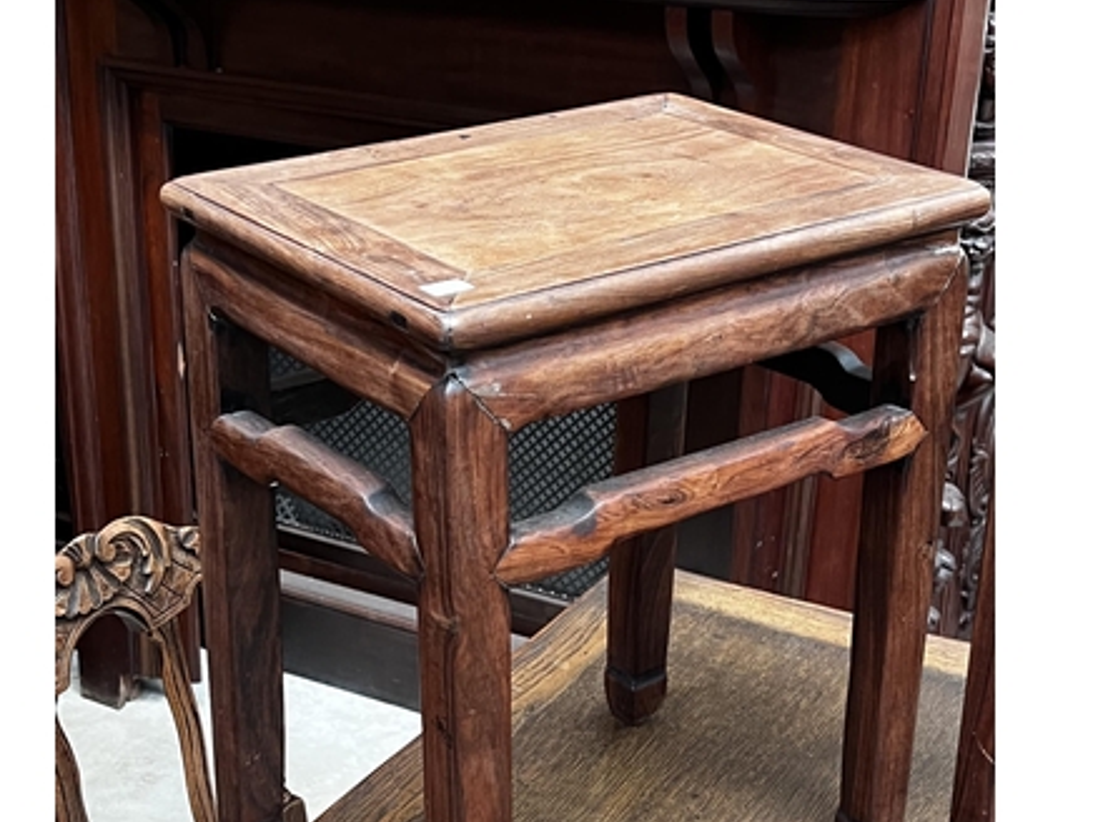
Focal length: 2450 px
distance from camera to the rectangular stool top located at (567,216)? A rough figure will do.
1.5 m
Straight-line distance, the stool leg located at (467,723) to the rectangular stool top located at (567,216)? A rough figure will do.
0.3 m
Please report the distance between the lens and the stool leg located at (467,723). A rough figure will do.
1.5 m
